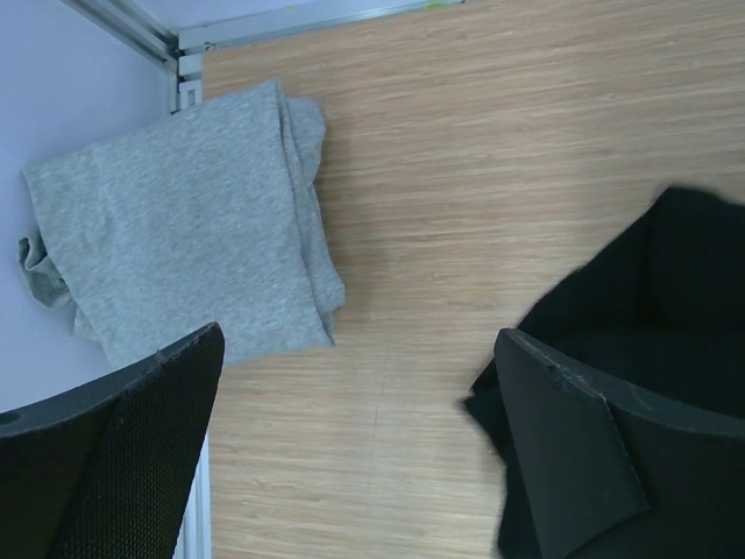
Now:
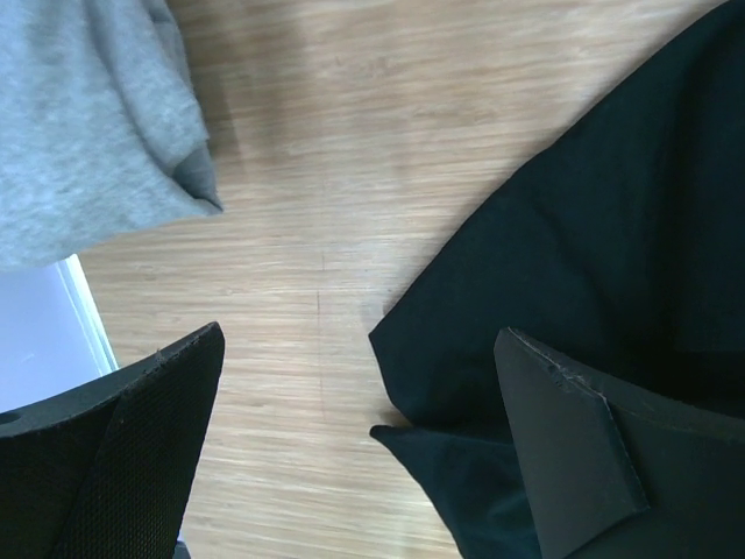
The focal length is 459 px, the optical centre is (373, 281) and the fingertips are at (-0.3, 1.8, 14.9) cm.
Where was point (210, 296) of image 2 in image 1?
[298, 408]
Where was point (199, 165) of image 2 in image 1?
[328, 318]
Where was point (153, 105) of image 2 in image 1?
[323, 285]
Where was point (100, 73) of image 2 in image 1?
[303, 268]
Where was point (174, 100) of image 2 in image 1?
[333, 284]
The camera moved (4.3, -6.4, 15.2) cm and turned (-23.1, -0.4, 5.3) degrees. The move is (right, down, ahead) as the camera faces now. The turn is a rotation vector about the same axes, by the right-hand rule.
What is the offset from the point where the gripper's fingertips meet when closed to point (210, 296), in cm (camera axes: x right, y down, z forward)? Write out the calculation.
In image 1: (298, 408)
Lens distortion: small
With the camera's turn undone = (298, 408) rotated by (23.1, 0.4, -5.3) degrees = (307, 226)
Parallax in x = 307 − 210 = 97 px
Pixels from centre = 307 − 373 = -66 px
Depth = (focal length × move right − pixels from centre × move ahead) / parallax = (459 × 4.3 − (-66) × 15.2) / 97 = (1973.7 − (-1003.2)) / 97 = 2976.9 / 97 = 30.7 cm
Right of the camera = (x − centre x) × depth / focal length = (210 − 373) × 30.7 / 459 = -10.9 cm
Down from the camera = (y − centre y) × depth / focal length = (296 − 281) × 30.7 / 459 = 1.0 cm
From the fingertips = (right, down, depth) − fingertips = (-10.9, 1.0, 30.7) − (-0.3, 1.8, 14.9) = (-10.6, -0.8, 15.8) cm
Is that point where the fingertips would close? no
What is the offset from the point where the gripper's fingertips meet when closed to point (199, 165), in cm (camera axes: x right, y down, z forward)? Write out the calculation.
In image 1: (328, 318)
Lens distortion: small
With the camera's turn undone = (328, 318) rotated by (23.1, 0.4, -5.3) degrees = (324, 132)
Parallax in x = 324 − 199 = 125 px
Pixels from centre = 324 − 373 = -49 px
Depth = (focal length × move right − pixels from centre × move ahead) / parallax = (459 × 4.3 − (-49) × 15.2) / 125 = (1973.7 − (-744.8)) / 125 = 2718.5 / 125 = 21.7 cm
Right of the camera = (x − centre x) × depth / focal length = (199 − 373) × 21.7 / 459 = -8.2 cm
Down from the camera = (y − centre y) × depth / focal length = (165 − 281) × 21.7 / 459 = -5.5 cm
From the fingertips = (right, down, depth) − fingertips = (-8.2, -5.5, 21.7) − (-0.3, 1.8, 14.9) = (-7.9, -7.3, 6.8) cm
Is that point where the fingertips would close? no
